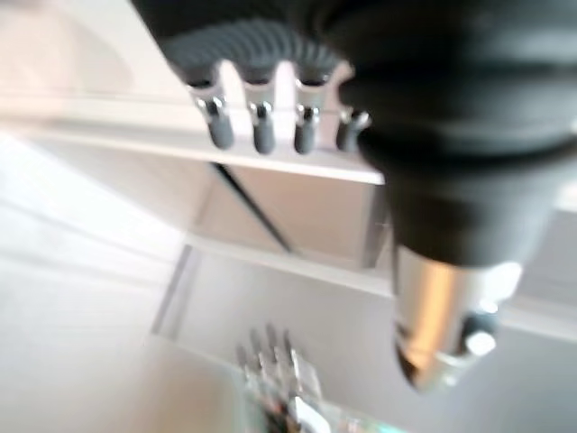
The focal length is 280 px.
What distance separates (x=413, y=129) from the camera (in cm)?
5.8

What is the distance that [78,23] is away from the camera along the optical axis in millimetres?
240

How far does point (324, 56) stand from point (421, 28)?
4.2cm

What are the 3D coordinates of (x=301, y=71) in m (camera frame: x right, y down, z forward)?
(0.003, -0.070, 0.125)

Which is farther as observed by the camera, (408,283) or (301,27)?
(408,283)

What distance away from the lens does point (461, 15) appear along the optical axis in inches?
1.71

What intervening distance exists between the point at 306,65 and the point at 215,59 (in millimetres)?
31

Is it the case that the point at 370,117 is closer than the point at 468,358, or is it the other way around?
the point at 370,117

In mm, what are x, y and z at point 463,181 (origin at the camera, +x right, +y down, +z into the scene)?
(35, -10, 59)

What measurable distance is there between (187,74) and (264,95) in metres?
0.051

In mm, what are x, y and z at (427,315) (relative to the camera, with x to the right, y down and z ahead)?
(45, 28, 95)

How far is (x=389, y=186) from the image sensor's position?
0.072 metres

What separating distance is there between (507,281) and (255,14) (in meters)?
0.096

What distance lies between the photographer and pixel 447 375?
118 mm

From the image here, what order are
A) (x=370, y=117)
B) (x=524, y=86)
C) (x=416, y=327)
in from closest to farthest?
(x=524, y=86) → (x=370, y=117) → (x=416, y=327)

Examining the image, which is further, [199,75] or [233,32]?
[199,75]

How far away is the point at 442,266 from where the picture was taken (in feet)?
0.258

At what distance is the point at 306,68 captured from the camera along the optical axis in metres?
0.112

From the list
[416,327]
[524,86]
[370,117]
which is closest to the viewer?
[524,86]

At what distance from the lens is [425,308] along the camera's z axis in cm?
9.3

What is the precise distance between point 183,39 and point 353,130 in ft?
0.322

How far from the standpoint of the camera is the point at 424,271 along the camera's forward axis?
8.3 centimetres

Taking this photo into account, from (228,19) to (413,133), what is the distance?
5.3cm
